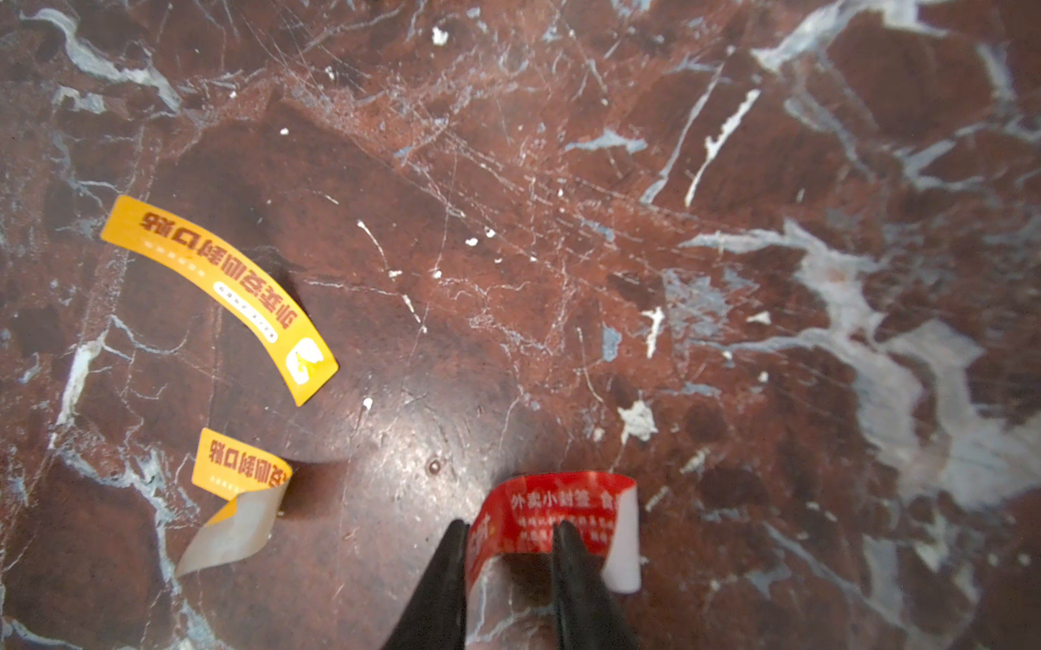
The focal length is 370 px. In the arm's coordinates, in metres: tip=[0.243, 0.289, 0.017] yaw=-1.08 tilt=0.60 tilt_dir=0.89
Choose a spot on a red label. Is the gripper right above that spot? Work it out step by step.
Red label: at (557, 502)
Spot straight below the gripper: (518, 524)
Error right in the image: about 0.010 m
Error up in the image: about 0.006 m
Image right, in the arm's axes = (cos(yaw), sin(yaw)) = (cos(-1.08), sin(-1.08)) = (0.471, -0.882)
Image up, in the arm's axes = (-sin(yaw), cos(yaw)) = (0.882, 0.471)
Move = error right * image right + error up * image up = 0.010 * (0.471, -0.882) + 0.006 * (0.882, 0.471) = (0.010, -0.006) m
New position = tip + move = (0.243, 0.289) + (0.010, -0.006) = (0.253, 0.283) m
Length of the move = sqrt(0.010^2 + (-0.006)^2) = 0.012 m
Lined up (within 0.02 m)? 0.012 < 0.02, so yes
